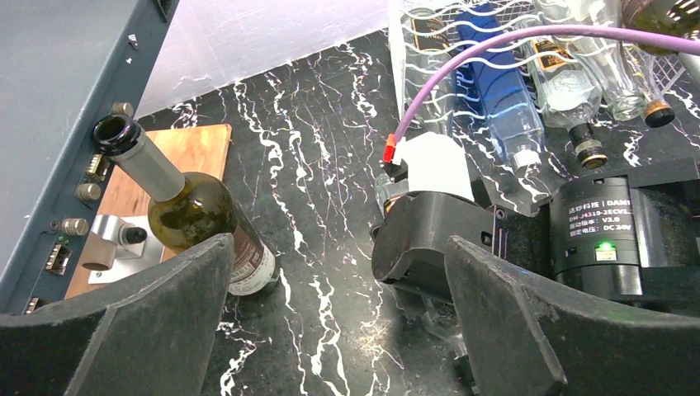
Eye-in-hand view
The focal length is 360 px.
Q1. The black label at pixel (598, 214) sits on which side of the fingers, left or right?
A1. Right, as far as I can tell.

Q2. What is the depth gap between the gripper fingertips and the black label at pixel (598, 214), along the approach direction only?
A2. Roughly 0.020 m ahead of the tips.

